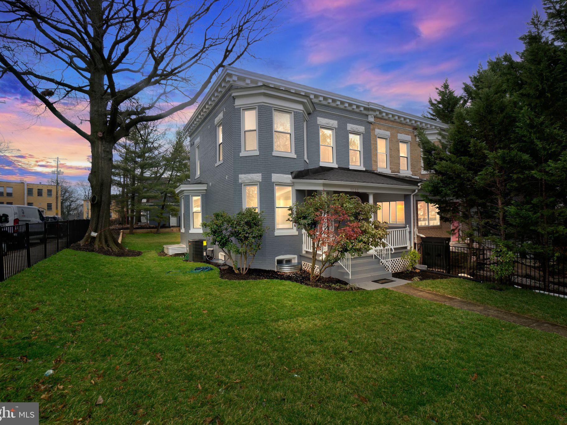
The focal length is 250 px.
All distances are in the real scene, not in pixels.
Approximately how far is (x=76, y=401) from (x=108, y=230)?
13841 mm

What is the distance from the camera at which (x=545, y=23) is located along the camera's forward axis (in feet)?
25.3

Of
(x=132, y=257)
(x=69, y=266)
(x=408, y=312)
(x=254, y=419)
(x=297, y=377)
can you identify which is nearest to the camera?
(x=254, y=419)

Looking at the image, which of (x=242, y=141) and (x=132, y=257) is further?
(x=132, y=257)

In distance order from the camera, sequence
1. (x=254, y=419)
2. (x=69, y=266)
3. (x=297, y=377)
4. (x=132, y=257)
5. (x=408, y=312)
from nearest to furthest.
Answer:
(x=254, y=419), (x=297, y=377), (x=408, y=312), (x=69, y=266), (x=132, y=257)

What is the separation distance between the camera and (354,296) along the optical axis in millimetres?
7326

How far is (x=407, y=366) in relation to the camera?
3.86m

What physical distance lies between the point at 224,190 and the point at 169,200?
24972mm

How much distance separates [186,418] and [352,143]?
542 inches

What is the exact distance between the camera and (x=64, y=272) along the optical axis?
320 inches

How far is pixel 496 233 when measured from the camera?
37.3ft

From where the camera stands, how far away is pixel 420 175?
55.1ft

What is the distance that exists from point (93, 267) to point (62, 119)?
9.22m

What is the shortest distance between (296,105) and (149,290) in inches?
360

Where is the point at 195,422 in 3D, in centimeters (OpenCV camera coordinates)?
(-94, 224, 275)

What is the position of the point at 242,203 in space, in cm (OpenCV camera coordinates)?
(-176, -42, 1104)

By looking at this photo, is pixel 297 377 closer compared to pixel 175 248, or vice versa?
pixel 297 377

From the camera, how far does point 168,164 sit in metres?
31.3

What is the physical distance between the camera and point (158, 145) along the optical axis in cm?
3090

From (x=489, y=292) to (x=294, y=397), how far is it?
308 inches

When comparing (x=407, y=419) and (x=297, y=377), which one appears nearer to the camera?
(x=407, y=419)

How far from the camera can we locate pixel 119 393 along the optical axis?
10.4 feet

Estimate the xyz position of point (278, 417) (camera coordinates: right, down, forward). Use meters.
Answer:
(-0.05, 2.28, 2.84)
